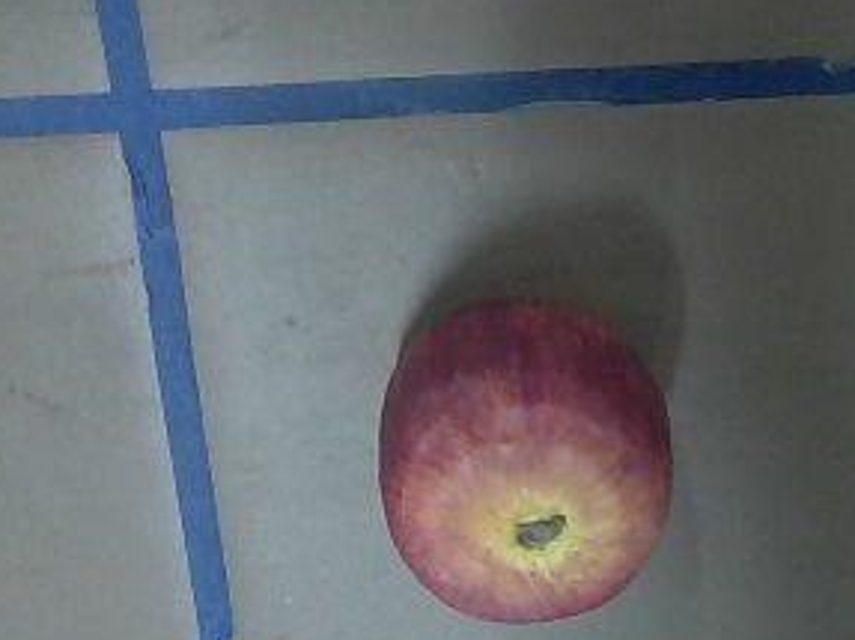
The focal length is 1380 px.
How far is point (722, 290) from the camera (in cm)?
37.7
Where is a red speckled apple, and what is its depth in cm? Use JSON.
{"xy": [525, 462], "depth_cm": 31.8}
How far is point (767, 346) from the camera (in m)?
0.384
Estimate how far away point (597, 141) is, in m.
0.359
